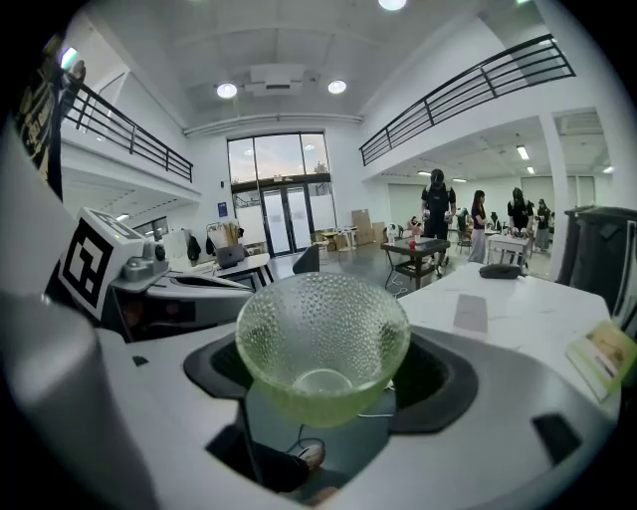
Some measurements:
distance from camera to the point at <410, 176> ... 223.1 inches
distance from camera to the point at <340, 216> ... 210.5 inches
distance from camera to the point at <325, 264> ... 149.0 inches
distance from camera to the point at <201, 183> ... 152.1 inches
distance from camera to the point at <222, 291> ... 4.8 inches
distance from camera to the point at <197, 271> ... 45.7 inches
